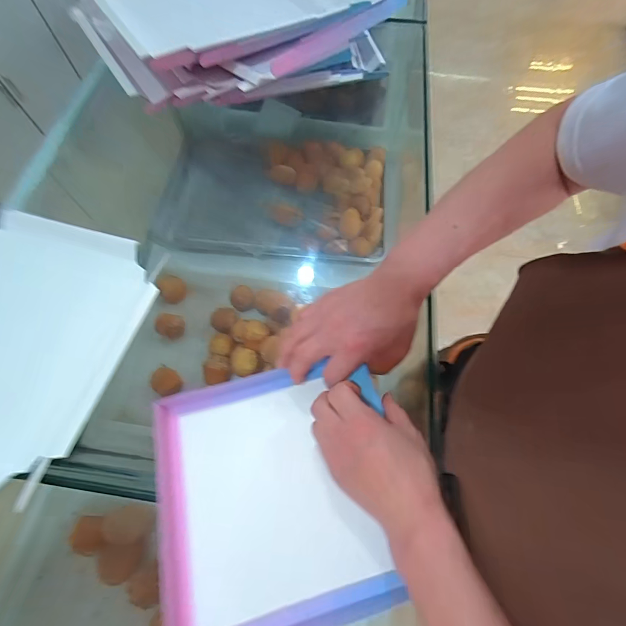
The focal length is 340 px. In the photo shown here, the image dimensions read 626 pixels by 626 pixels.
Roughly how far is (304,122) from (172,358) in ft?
2.43

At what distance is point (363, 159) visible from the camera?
35.90 inches

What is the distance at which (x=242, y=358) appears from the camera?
65.4cm

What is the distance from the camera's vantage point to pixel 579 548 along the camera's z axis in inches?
7.03

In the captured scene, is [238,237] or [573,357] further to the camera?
[238,237]

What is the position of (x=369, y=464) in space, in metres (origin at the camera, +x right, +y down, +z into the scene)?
(0.047, 0.126, 0.282)

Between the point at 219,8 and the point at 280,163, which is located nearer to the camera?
the point at 219,8

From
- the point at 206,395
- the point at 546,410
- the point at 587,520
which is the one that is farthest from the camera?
the point at 206,395

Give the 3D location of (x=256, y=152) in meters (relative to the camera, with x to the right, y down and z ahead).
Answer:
(-0.166, -0.473, 1.002)

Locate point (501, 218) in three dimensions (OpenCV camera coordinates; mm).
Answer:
(188, -95, 339)

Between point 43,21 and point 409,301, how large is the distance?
8.074 ft

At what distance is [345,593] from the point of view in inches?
12.10

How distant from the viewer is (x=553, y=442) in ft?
0.67

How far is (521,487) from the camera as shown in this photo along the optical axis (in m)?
0.21

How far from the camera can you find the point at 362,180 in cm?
87.9

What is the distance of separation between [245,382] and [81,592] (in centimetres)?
59.5

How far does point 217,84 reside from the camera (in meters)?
0.52

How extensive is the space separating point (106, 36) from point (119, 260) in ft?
1.44

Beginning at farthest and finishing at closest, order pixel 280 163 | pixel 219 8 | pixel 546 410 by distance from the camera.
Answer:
pixel 280 163 → pixel 219 8 → pixel 546 410

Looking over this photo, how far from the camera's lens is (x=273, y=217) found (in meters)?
0.93

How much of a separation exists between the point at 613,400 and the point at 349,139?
1.01 metres

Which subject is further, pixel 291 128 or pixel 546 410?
pixel 291 128

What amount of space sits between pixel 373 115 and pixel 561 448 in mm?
963
